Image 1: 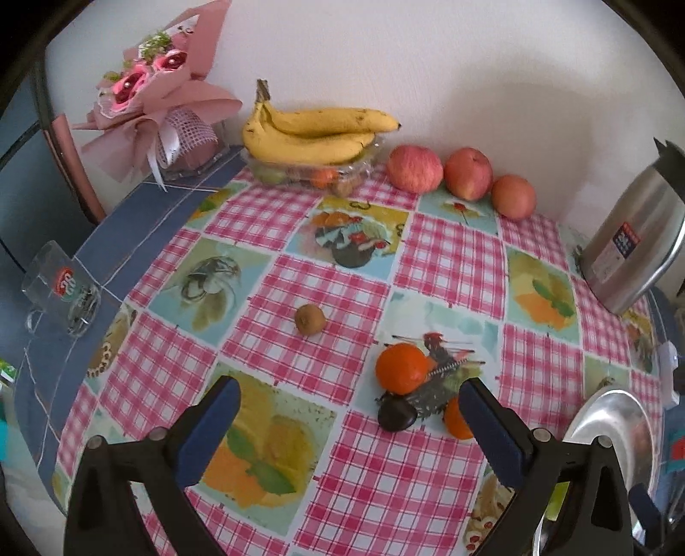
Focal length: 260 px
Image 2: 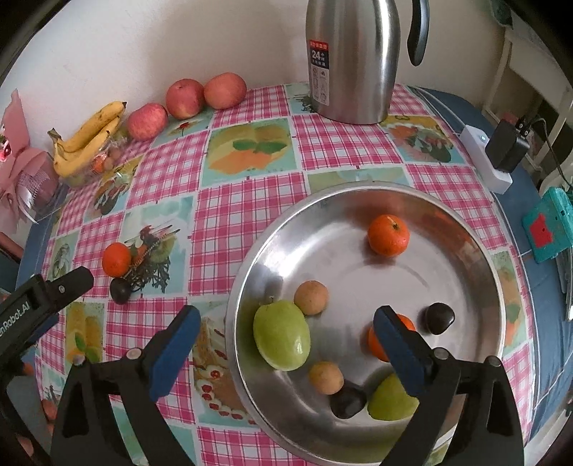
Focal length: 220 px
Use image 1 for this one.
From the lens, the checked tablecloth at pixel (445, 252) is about 28 centimeters away.
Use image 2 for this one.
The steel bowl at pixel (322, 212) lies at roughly 18 centimeters from the camera.
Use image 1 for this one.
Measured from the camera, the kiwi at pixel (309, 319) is 21 centimeters away.
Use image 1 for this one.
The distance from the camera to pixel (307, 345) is 22 centimeters.
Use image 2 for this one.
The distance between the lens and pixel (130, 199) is 25 centimeters.
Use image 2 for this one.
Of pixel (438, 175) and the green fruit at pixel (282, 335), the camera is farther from pixel (438, 175).
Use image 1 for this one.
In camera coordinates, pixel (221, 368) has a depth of 21 centimeters.
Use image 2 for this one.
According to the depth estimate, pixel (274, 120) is 28 centimeters from the camera.
